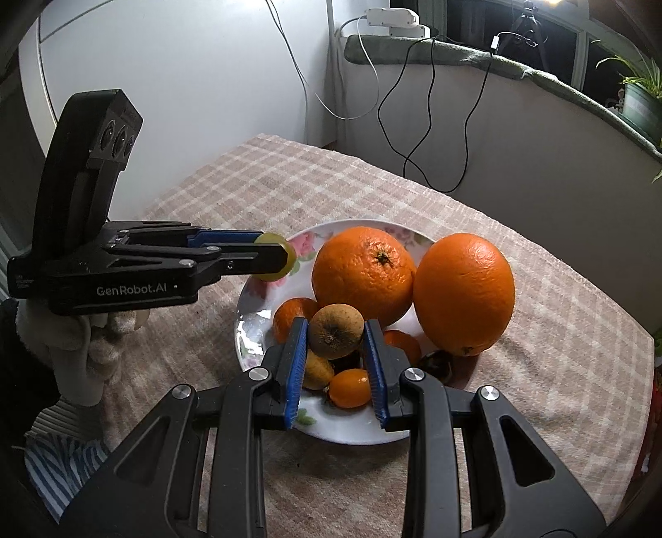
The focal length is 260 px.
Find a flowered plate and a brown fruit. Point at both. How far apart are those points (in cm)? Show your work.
Flowered plate: pixel (322, 421), depth ≈ 12.7 cm
Brown fruit: pixel (336, 325), depth ≈ 11.0 cm
Gap across the image ≈ 6.4 cm
Depth gap = 12.7 - 11.0 = 1.7 cm
Distance = sqrt(gap across the image^2 + depth gap^2) = sqrt(6.4^2 + 1.7^2) = 6.6 cm
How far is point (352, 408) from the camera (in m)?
0.137
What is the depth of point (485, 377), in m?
0.154
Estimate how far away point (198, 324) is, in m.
0.200
